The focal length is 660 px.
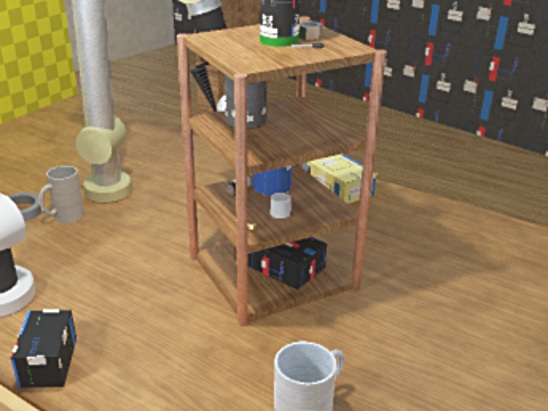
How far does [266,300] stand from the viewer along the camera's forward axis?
1.235m

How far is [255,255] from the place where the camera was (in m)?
1.301

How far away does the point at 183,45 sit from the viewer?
1149 millimetres

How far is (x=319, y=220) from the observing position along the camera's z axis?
3.934ft

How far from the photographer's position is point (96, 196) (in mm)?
1568

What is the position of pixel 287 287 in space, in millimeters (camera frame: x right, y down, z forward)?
(26, 160, 1271)

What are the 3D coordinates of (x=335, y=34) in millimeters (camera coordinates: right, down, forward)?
(104, -293, 1155)

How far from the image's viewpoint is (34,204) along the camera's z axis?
4.979 feet

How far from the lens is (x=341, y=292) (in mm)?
1285

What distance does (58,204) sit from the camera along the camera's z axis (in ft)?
4.826

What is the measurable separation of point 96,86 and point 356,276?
70.9cm

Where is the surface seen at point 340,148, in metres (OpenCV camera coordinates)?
(0.110, -0.094, 1.119)

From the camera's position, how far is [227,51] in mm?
1067
